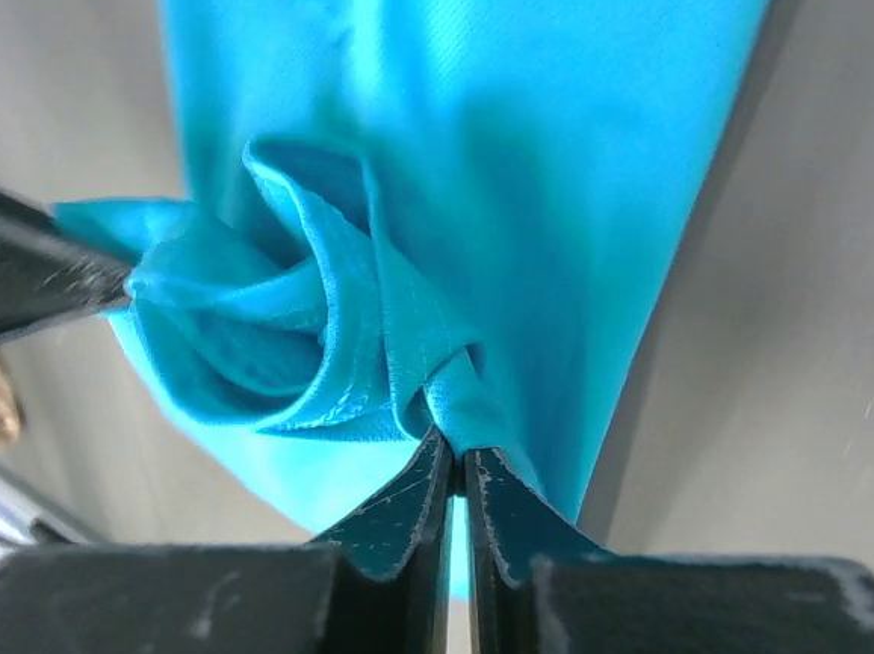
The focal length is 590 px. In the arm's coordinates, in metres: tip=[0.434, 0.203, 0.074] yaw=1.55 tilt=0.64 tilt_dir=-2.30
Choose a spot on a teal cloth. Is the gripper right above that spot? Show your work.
Teal cloth: pixel (520, 168)
Spot straight below the gripper: (531, 362)
Gap right in the image ≈ -0.008 m
Gap up in the image ≈ 0.057 m
Image right, in the arm's axes = (cos(yaw), sin(yaw)) = (cos(1.55), sin(1.55)) = (0.021, 1.000)
Image up, in the arm's axes = (-sin(yaw), cos(yaw)) = (-1.000, 0.021)
Move = gap right × image right + gap up × image up = -0.008 × (0.021, 1.000) + 0.057 × (-1.000, 0.021) = (-0.057, -0.007) m
Goal = tip + move = (0.434, 0.203) + (-0.057, -0.007) = (0.377, 0.196) m
Length of the move = √((-0.057)² + (-0.007)²) = 0.057 m
Lined up (within 0.02 m)? 0.057 ≥ 0.02, so no
